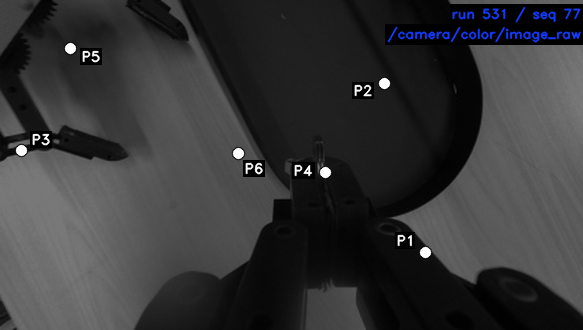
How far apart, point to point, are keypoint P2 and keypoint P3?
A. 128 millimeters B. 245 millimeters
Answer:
B. 245 millimeters
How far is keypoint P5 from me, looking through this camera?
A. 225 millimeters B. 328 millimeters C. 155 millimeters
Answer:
A. 225 millimeters
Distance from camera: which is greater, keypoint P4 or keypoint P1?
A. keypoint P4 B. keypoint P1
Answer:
A. keypoint P4
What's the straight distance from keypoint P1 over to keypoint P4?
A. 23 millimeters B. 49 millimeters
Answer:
B. 49 millimeters
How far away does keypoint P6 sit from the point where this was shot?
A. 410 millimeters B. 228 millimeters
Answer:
B. 228 millimeters
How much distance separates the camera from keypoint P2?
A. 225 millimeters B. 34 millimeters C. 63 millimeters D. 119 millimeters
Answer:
A. 225 millimeters
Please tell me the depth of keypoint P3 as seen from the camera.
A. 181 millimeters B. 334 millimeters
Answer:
A. 181 millimeters
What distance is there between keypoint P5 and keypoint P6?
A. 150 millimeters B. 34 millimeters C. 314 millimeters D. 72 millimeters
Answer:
A. 150 millimeters
